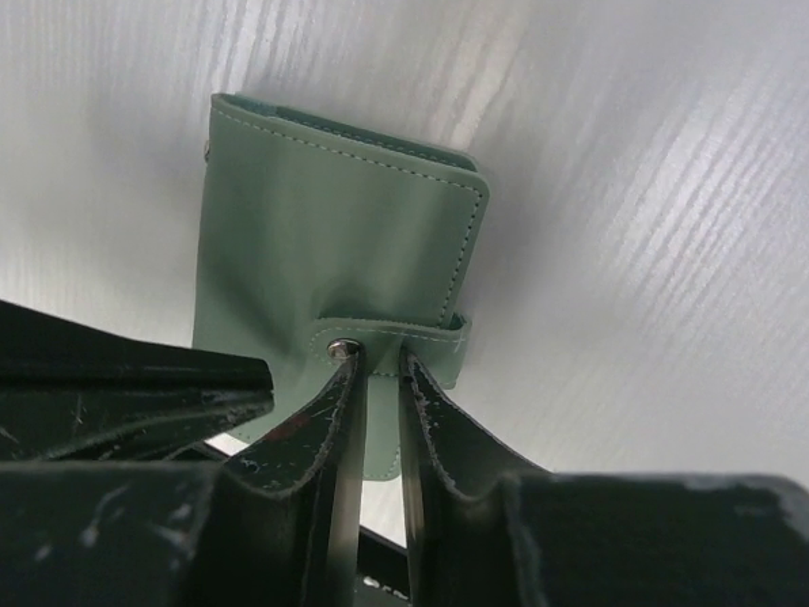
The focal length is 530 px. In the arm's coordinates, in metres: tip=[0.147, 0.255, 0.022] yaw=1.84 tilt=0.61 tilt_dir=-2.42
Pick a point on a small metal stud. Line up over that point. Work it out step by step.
Small metal stud: pixel (340, 348)
Going straight down, the gripper lands at: (383, 362)
Offset right in the image ~ -0.012 m
Offset up in the image ~ 0.004 m
Image right, in the arm's axes = (cos(yaw), sin(yaw)) = (cos(1.84), sin(1.84)) = (-0.266, 0.964)
Image up, in the arm's axes = (-sin(yaw), cos(yaw)) = (-0.964, -0.266)
Move = offset right * image right + offset up * image up = -0.012 * (-0.266, 0.964) + 0.004 * (-0.964, -0.266) = (-0.001, -0.013) m
Goal = tip + move = (0.147, 0.255) + (-0.001, -0.013) = (0.146, 0.242) m
Distance to move = sqrt((-0.001)**2 + (-0.013)**2) = 0.013 m
Lined up to begin with (within 0.02 m)? 0.013 < 0.02, so yes
